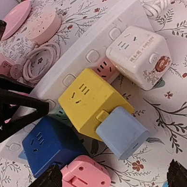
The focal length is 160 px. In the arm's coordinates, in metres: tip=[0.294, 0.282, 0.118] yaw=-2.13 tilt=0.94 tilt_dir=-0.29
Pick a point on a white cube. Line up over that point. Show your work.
White cube: pixel (138, 55)
Where the gripper would land: (145, 166)
Offset right in the picture ≈ 0.017 m (as if seen from straight overhead; perspective puts the point's pixel left of the landing spot)
Offset up in the picture ≈ 0.113 m
Picture right, in the arm's axes = (cos(yaw), sin(yaw)) = (cos(-2.13), sin(-2.13)) = (-0.531, -0.848)
Picture up, in the arm's axes = (-sin(yaw), cos(yaw)) = (0.848, -0.531)
Move = offset right · picture right + offset up · picture up = 0.017 · (-0.531, -0.848) + 0.113 · (0.848, -0.531) = (0.087, -0.074) m
Goal = tip + move = (0.294, 0.282) + (0.087, -0.074) = (0.381, 0.208) m
Length of the move = √(0.087² + (-0.074)²) = 0.114 m
Lined up before the move (within 0.02 m)? 0.114 ≥ 0.02, so no
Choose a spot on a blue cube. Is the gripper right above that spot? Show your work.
Blue cube: pixel (47, 145)
Where the gripper would land: (145, 166)
Offset right in the picture ≈ -0.092 m
Offset up in the picture ≈ 0.024 m
Picture right, in the arm's axes = (cos(yaw), sin(yaw)) = (cos(-2.13), sin(-2.13)) = (-0.531, -0.848)
Picture up, in the arm's axes = (-sin(yaw), cos(yaw)) = (0.848, -0.531)
Move = offset right · picture right + offset up · picture up = -0.092 · (-0.531, -0.848) + 0.024 · (0.848, -0.531) = (0.069, 0.065) m
Goal = tip + move = (0.294, 0.282) + (0.069, 0.065) = (0.363, 0.347) m
Length of the move = √(0.069² + 0.065²) = 0.095 m
Lined up (within 0.02 m)? 0.095 ≥ 0.02, so no
